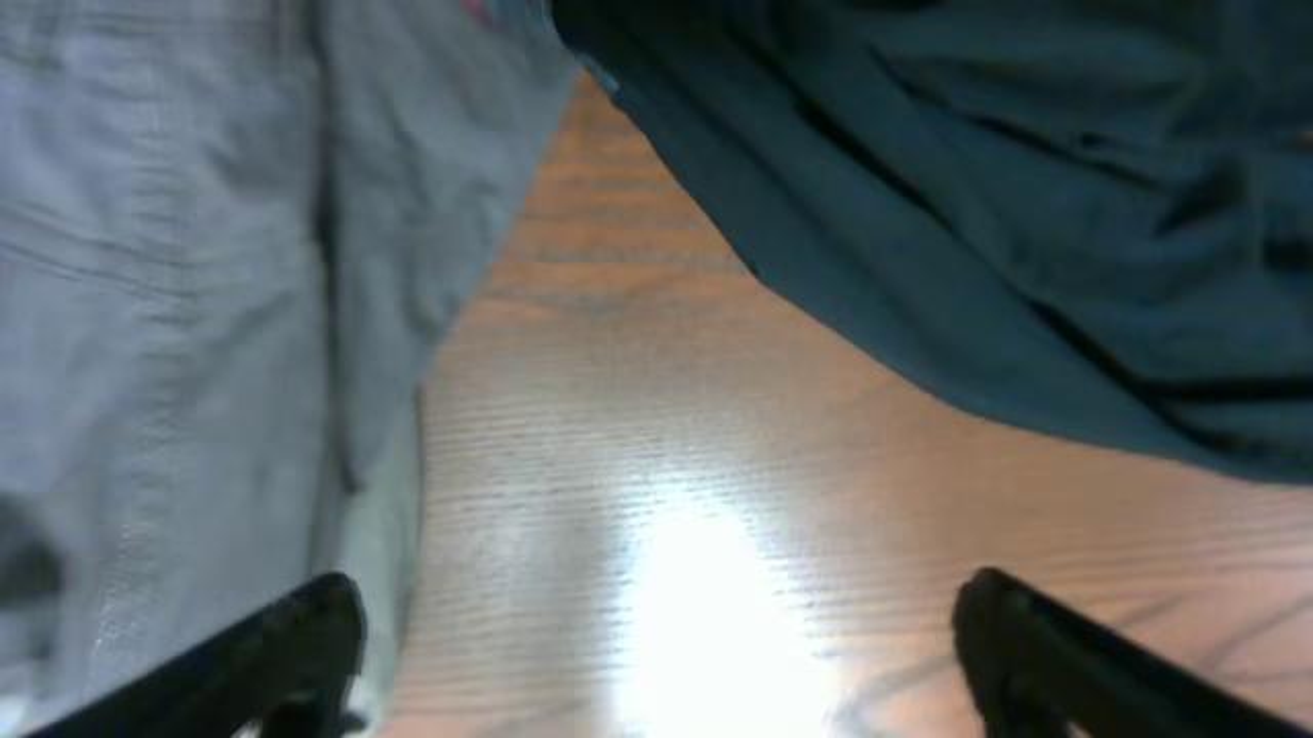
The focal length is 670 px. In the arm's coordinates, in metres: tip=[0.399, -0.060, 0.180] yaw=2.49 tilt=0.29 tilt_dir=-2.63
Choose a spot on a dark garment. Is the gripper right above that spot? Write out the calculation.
Dark garment: at (1000, 175)
Spot straight below the gripper: (606, 366)
Error right in the image ≈ 0.158 m
Error up in the image ≈ 0.079 m
Image right, in the arm's axes = (cos(yaw), sin(yaw)) = (cos(2.49), sin(2.49)) = (-0.795, 0.606)
Image up, in the arm's axes = (-sin(yaw), cos(yaw)) = (-0.606, -0.795)
Move = error right · image right + error up · image up = 0.158 · (-0.795, 0.606) + 0.079 · (-0.606, -0.795) = (-0.173, 0.033) m
Goal = tip + move = (0.399, -0.060) + (-0.173, 0.033) = (0.226, -0.027) m
Length of the move = √((-0.173)² + 0.033²) = 0.176 m
Lined up (within 0.02 m)? 0.176 ≥ 0.02, so no
